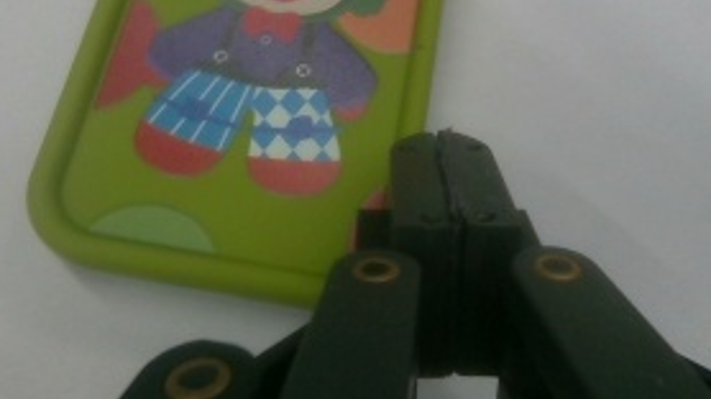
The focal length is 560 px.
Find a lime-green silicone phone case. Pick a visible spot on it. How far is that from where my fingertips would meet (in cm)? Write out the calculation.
Where the fingertips would meet: pixel (429, 173), depth ≈ 11.2 cm
Lime-green silicone phone case: pixel (249, 85), depth ≈ 12.2 cm
Ahead = object depth - fingertip depth = 12.2 - 11.2 = 1.0 cm
Right of the fingertips ≈ -3.9 cm
Down from the fingertips ≈ -1.9 cm
Total distance = √(ahead² + right² + down²) = √(1.0² + (-3.9)² + (-1.9)²) = 4.5 cm
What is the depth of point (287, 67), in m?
0.123
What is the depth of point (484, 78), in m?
0.136
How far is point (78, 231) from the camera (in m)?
0.112
